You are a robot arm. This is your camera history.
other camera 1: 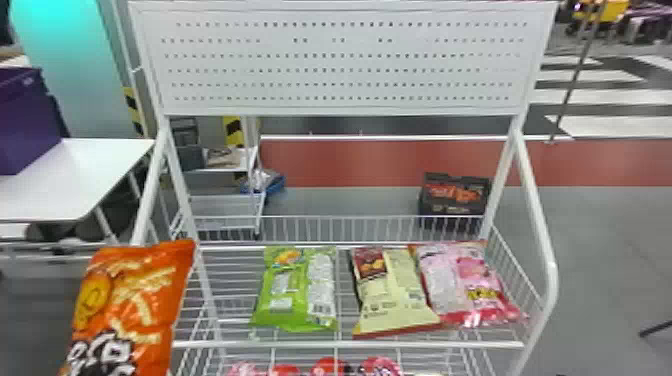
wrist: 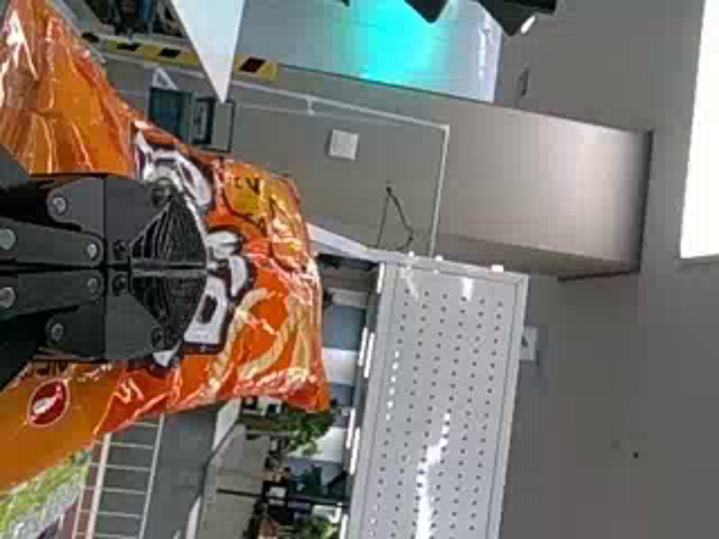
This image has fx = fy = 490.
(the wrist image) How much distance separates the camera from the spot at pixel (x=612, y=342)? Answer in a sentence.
It's about 2.48 m away.
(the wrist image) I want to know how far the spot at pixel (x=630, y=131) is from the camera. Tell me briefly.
Estimated at 2.45 m.
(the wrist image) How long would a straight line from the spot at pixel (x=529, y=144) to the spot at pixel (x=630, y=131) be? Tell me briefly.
0.56 m or so.
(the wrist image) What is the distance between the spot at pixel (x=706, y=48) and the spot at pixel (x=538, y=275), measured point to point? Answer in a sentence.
They're about 1.63 m apart.
